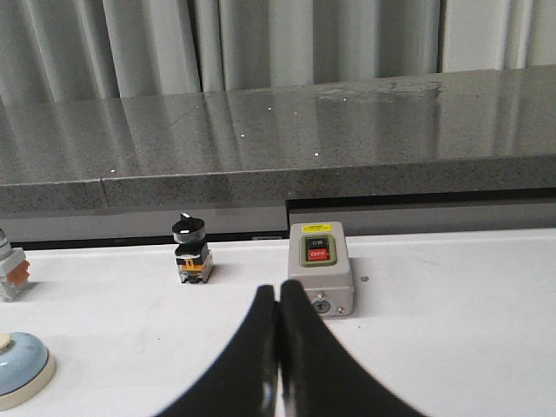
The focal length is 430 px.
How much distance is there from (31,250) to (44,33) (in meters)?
0.724

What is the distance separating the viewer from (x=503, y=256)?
0.467 m

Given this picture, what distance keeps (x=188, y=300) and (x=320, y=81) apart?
2.591 feet

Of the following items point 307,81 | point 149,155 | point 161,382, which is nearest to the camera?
point 161,382

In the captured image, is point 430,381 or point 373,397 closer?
point 373,397

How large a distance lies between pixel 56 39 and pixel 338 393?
4.044 ft

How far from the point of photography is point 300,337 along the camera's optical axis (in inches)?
3.30

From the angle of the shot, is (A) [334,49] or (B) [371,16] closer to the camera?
(B) [371,16]

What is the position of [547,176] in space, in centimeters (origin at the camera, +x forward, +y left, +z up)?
(47.4, -29.9, 2.4)

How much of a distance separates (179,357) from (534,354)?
28.9 cm

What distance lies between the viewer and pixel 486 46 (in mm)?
1018

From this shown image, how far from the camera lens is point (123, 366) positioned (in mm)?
368

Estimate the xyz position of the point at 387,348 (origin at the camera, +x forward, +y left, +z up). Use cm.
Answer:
(35.8, -9.4, -12.5)

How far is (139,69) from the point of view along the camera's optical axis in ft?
3.608

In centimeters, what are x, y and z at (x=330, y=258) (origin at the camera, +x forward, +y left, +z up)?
(39.4, -5.1, -5.5)

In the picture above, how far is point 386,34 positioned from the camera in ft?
3.344

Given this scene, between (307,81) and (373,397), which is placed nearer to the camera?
(373,397)

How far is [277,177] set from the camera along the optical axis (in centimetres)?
50.3

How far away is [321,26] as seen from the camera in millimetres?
1033

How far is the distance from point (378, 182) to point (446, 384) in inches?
9.19

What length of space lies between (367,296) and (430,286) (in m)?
0.066

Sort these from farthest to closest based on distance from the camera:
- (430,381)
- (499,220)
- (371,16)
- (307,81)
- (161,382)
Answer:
1. (307,81)
2. (371,16)
3. (499,220)
4. (161,382)
5. (430,381)

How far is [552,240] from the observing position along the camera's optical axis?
1.611 ft
